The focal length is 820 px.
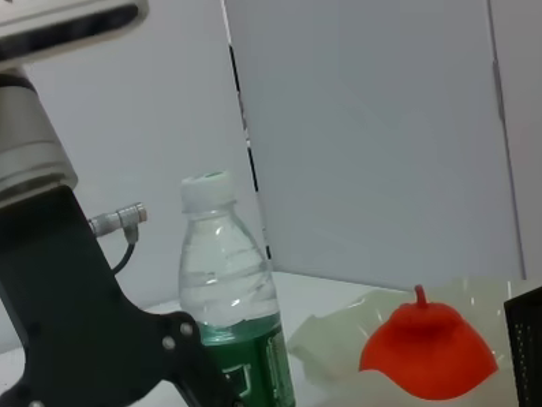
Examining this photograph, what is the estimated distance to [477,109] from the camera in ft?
2.371

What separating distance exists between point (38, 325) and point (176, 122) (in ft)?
2.281

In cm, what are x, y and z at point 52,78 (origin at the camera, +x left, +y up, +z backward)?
(24.4, 13.9, -92.2)

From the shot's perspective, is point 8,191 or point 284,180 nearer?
point 8,191

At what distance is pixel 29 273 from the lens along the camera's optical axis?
326mm

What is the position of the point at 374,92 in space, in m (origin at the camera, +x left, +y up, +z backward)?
(-0.103, 0.110, -0.831)

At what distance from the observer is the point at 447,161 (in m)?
0.765

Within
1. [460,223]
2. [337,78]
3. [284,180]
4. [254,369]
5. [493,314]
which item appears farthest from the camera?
[284,180]

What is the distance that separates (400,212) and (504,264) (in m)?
0.133

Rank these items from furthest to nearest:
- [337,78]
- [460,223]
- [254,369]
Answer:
[337,78] > [460,223] > [254,369]

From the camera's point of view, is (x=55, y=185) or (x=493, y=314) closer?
(x=55, y=185)

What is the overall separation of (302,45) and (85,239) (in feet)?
2.028

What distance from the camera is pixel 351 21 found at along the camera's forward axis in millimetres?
837

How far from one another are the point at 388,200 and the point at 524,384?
48.2 centimetres

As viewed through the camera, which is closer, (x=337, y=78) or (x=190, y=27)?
(x=337, y=78)

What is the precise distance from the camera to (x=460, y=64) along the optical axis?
0.729 m

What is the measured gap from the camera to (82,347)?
0.325 m

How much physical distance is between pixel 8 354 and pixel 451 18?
0.564 m

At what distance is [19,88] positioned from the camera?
339 millimetres

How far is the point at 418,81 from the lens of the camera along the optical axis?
77.5 centimetres

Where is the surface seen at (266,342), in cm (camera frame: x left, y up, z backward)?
(0.2, -8.2, -48.5)

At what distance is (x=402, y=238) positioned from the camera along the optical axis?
84.0cm

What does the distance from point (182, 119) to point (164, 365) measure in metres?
0.693
